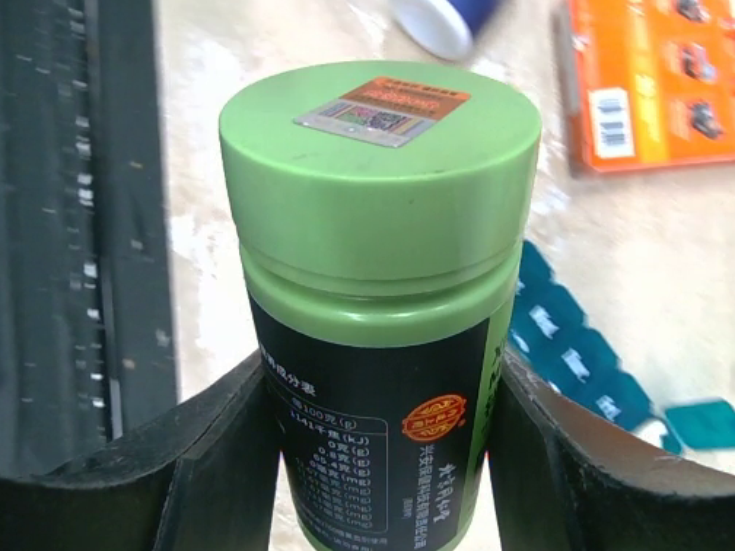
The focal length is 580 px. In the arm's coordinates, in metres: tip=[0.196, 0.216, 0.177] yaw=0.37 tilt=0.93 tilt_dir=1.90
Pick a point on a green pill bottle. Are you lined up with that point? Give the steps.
Green pill bottle: pixel (381, 177)
Going straight down, the gripper lands at: (385, 357)
Error right in the picture ≈ -0.003 m
Error up in the picture ≈ 0.027 m
Picture right, in the arm's axes = (cos(yaw), sin(yaw)) = (cos(0.37), sin(0.37)) = (0.932, 0.362)
Picture up, in the arm's axes = (-sin(yaw), cos(yaw)) = (-0.362, 0.932)
Move = error right × picture right + error up × picture up = -0.003 × (0.932, 0.362) + 0.027 × (-0.362, 0.932) = (-0.013, 0.024) m
New position = tip + move = (0.196, 0.216) + (-0.013, 0.024) = (0.183, 0.240) m
Length of the move = √((-0.013)² + 0.024²) = 0.027 m
Lined up (within 0.02 m)? 0.027 ≥ 0.02, so no
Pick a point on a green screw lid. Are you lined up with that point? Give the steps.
Green screw lid: pixel (413, 191)
Going straight down, the gripper lands at: (385, 357)
Error right in the picture ≈ 0.000 m
Error up in the picture ≈ 0.026 m
Picture right, in the arm's axes = (cos(yaw), sin(yaw)) = (cos(0.37), sin(0.37)) = (0.932, 0.362)
Picture up, in the arm's axes = (-sin(yaw), cos(yaw)) = (-0.362, 0.932)
Move = error right × picture right + error up × picture up = 0.000 × (0.932, 0.362) + 0.026 × (-0.362, 0.932) = (-0.009, 0.024) m
New position = tip + move = (0.196, 0.216) + (-0.009, 0.024) = (0.187, 0.240) m
Length of the move = √((-0.009)² + 0.024²) = 0.026 m
Lined up (within 0.02 m)? 0.026 ≥ 0.02, so no
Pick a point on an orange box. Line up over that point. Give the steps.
Orange box: pixel (710, 69)
Going straight down, the gripper lands at: (385, 357)
Error right in the picture ≈ 0.181 m
Error up in the picture ≈ 0.142 m
Picture right, in the arm's axes = (cos(yaw), sin(yaw)) = (cos(0.37), sin(0.37)) = (0.932, 0.362)
Picture up, in the arm's axes = (-sin(yaw), cos(yaw)) = (-0.362, 0.932)
Move = error right × picture right + error up × picture up = 0.181 × (0.932, 0.362) + 0.142 × (-0.362, 0.932) = (0.117, 0.198) m
New position = tip + move = (0.196, 0.216) + (0.117, 0.198) = (0.313, 0.414) m
Length of the move = √(0.117² + 0.198²) = 0.230 m
Already lined up (within 0.02 m)? 0.230 ≥ 0.02, so no
